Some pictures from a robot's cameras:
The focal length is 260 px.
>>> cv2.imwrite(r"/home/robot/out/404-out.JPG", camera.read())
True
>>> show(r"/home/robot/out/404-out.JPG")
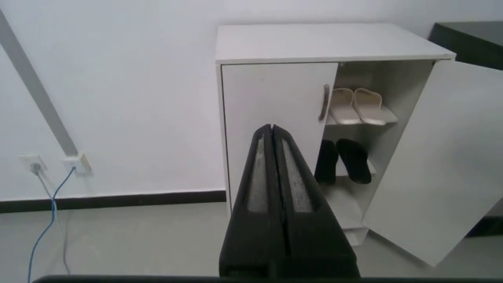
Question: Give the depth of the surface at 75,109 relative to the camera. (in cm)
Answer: 87.9 cm

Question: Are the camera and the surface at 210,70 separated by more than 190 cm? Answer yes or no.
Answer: No

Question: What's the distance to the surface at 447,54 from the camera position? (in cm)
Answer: 55.6 cm

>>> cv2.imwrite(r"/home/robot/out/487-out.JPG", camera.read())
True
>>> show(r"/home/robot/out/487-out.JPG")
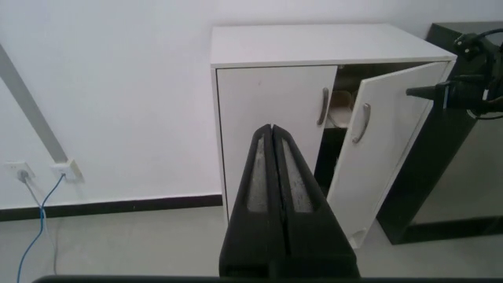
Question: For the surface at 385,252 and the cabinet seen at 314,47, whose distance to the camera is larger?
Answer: The surface at 385,252

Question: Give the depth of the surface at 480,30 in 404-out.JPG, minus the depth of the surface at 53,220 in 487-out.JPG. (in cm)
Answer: -40.8 cm

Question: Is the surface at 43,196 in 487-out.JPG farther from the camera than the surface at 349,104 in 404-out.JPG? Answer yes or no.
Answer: Yes

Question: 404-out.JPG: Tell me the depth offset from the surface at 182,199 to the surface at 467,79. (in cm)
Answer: -62.0 cm

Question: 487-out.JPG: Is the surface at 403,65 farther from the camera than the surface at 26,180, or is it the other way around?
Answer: The surface at 26,180

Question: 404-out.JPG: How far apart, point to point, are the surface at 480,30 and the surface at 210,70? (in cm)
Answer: 77.4 cm

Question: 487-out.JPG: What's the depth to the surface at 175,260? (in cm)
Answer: 102.1 cm

